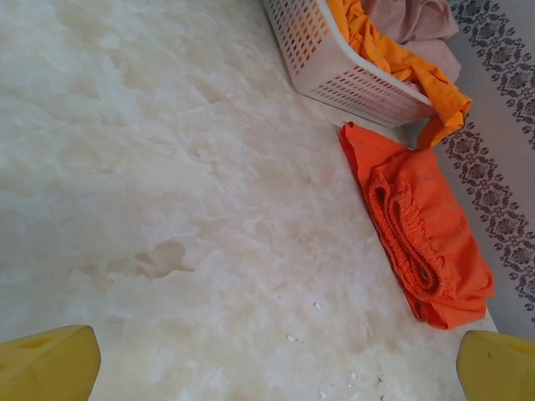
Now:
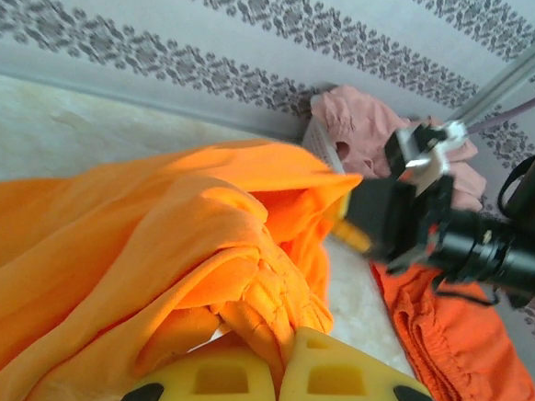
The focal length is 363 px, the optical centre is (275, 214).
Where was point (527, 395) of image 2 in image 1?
[487, 282]
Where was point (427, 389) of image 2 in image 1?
[401, 271]
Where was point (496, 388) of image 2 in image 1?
[463, 273]
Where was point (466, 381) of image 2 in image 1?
[440, 263]
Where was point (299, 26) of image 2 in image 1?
out of view
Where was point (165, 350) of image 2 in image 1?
moved
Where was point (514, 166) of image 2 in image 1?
[489, 53]
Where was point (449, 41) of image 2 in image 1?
out of view
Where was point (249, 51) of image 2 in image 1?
out of view
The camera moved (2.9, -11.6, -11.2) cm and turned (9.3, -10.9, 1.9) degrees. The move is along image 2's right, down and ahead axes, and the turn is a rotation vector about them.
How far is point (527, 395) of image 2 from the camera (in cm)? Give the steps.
Same point in image 1: (487, 282)
Lens distortion: small
Corrected for the turn = (487, 282) rotated by (-9.3, 10.9, -1.9) degrees = (611, 351)
Disparity in x = 611 - 527 = 84 px
Pixels from centre = 611 - 275 = 336 px
Depth = (focal length * move right - pixels from centre * move ahead) / disparity = (363 * 2.9 - 336 * (-11.2)) / 84 = (1052.7 - (-3763.2)) / 84 = 4815.9 / 84 = 57.3 cm
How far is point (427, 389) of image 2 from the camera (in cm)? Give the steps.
Same point in image 1: (401, 271)
Lens distortion: small
Corrected for the turn = (401, 271) rotated by (-9.3, 10.9, -1.9) degrees = (496, 336)
Disparity in x = 496 - 427 = 69 px
Pixels from centre = 496 - 275 = 221 px
Depth = (focal length * move right - pixels from centre * move ahead) / disparity = (363 * 2.9 - 221 * (-11.2)) / 69 = (1052.7 - (-2475.2)) / 69 = 3527.9 / 69 = 51.1 cm
